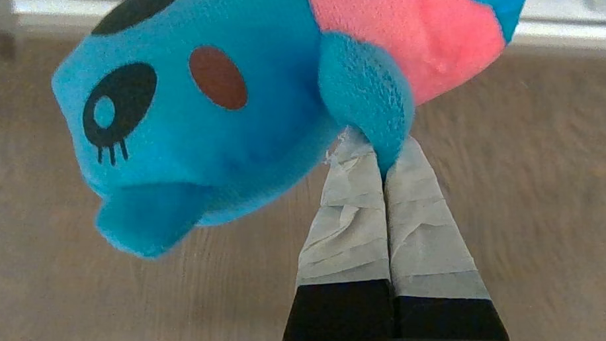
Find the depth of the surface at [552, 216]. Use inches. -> 25.7
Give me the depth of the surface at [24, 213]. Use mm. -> 518
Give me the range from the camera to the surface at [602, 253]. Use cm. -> 66.4
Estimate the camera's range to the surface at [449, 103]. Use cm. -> 62.6
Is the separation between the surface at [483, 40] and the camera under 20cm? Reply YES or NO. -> YES.
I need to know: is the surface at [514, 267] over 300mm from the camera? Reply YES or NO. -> YES.
